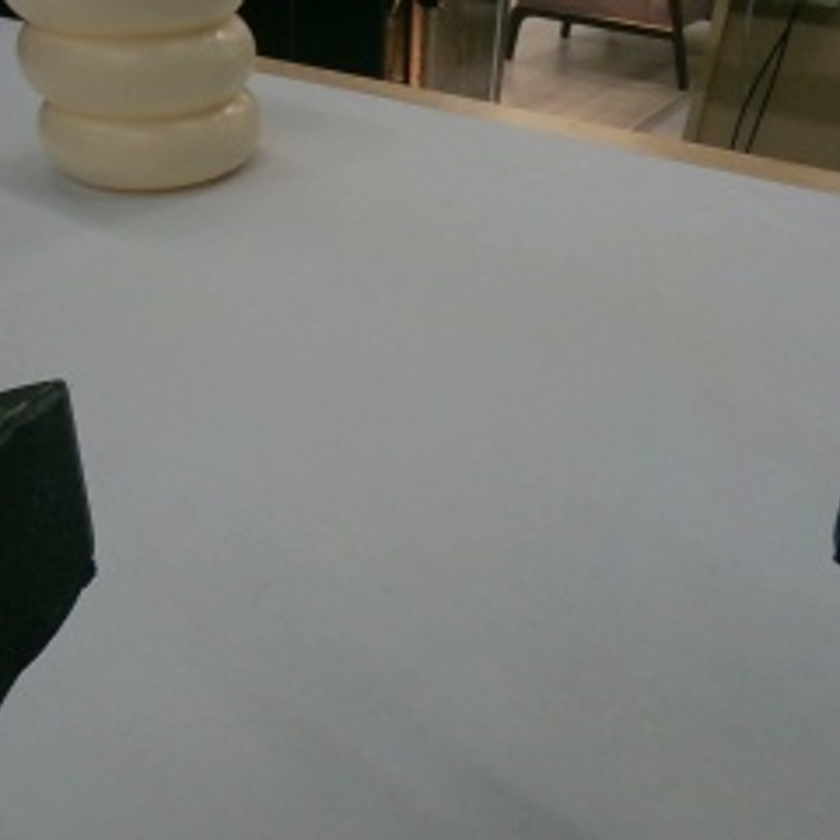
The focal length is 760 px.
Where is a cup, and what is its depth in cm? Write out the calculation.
Location: (141, 92)
Endpoints: (40, 96), (250, 96)
Apparent span = 250 - 40 = 210 px
True span ≈ 9.0 cm
Depth = focal length × true span / apparent span = 760 × 9.0 / 210 = 32.6 cm
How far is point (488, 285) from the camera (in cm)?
28.5
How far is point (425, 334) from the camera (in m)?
0.256
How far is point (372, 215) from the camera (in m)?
0.333
